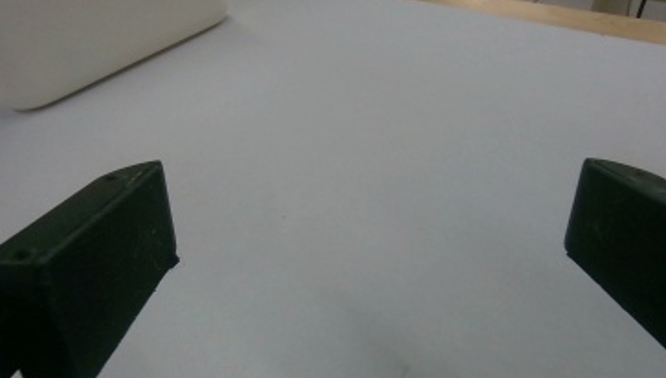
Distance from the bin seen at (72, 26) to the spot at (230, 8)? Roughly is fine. 19 cm
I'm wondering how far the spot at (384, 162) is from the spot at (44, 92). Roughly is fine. 29 cm
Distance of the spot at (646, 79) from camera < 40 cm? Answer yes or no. yes
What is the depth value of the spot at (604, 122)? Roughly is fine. 25 cm
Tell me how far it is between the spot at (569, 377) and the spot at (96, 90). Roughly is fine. 40 cm
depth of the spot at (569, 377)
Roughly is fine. 15 cm
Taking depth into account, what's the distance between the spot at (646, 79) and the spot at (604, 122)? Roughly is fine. 7 cm
